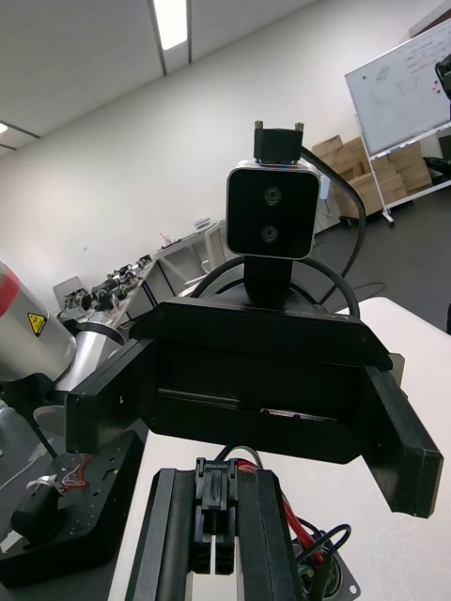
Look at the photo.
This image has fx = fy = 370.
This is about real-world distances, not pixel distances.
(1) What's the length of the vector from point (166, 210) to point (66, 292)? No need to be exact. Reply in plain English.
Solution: About 166 cm, straight-line.
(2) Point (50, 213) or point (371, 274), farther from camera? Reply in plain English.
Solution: Point (50, 213) is farther.
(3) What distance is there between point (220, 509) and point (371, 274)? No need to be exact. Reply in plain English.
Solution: I get 337 cm.
